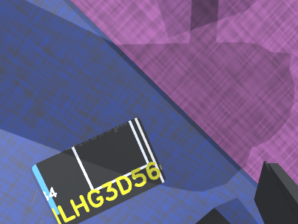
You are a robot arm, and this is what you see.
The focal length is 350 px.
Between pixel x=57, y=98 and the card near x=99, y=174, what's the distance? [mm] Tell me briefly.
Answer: Straight-line distance, pixel x=57, y=98 to the card near x=99, y=174: 63 millimeters.
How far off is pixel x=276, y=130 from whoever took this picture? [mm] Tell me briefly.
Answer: The photo places pixel x=276, y=130 at a depth of 282 millimeters.
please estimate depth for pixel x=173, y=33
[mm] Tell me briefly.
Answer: The camera sees pixel x=173, y=33 at a depth of 254 millimeters.
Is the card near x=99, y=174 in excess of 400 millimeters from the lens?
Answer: no
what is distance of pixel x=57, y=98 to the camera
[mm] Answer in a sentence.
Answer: Seen from the camera, pixel x=57, y=98 lies at a depth of 244 millimeters.
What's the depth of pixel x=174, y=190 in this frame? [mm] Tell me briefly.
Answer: In camera coordinates, pixel x=174, y=190 has a depth of 271 millimeters.
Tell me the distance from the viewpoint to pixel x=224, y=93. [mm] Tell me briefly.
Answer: Pixel x=224, y=93 is at a depth of 269 millimeters.
